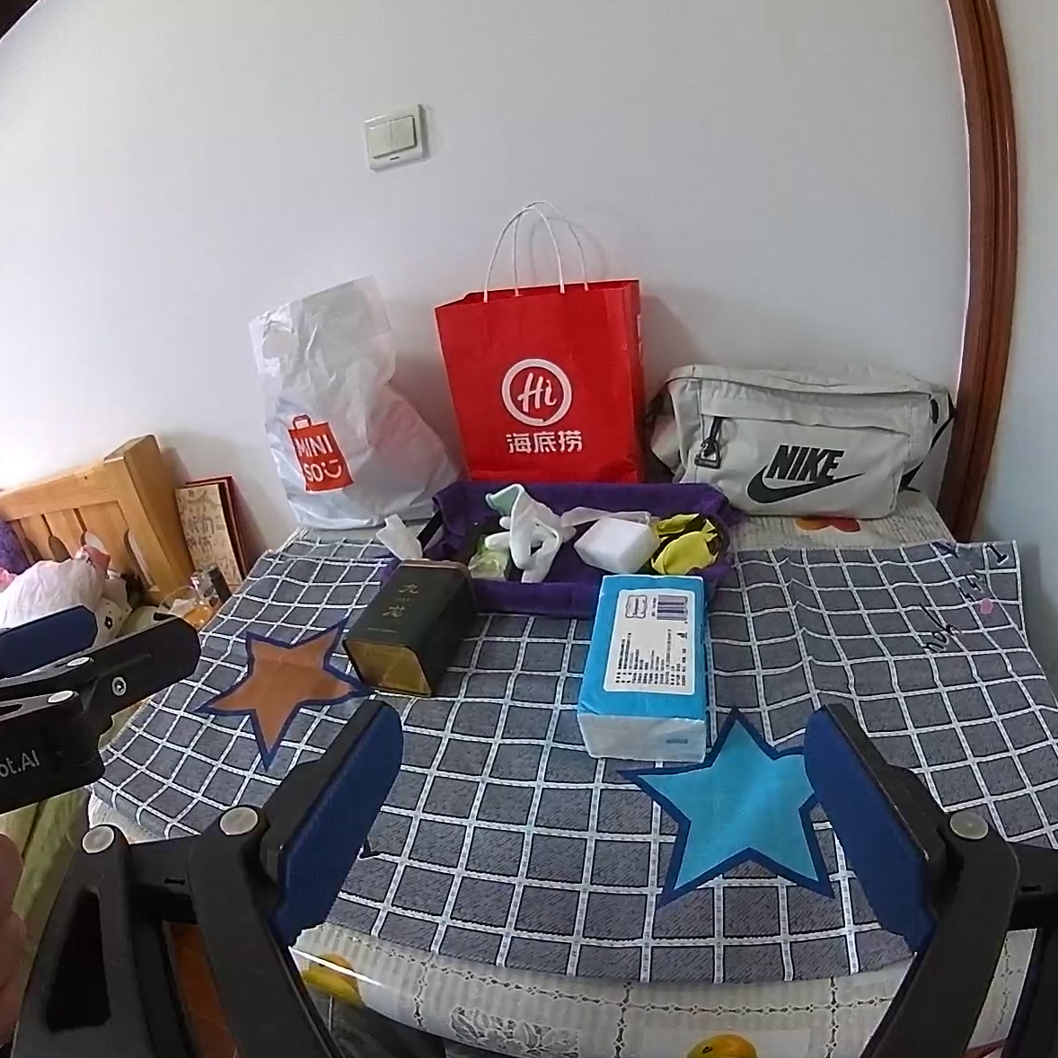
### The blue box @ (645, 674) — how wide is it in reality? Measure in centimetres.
About 9.1 cm.

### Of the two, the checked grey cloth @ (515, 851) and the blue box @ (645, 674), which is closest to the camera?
The checked grey cloth.

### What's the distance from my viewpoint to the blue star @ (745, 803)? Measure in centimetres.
About 35.4 cm.

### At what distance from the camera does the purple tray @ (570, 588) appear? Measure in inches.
About 20.6 in.

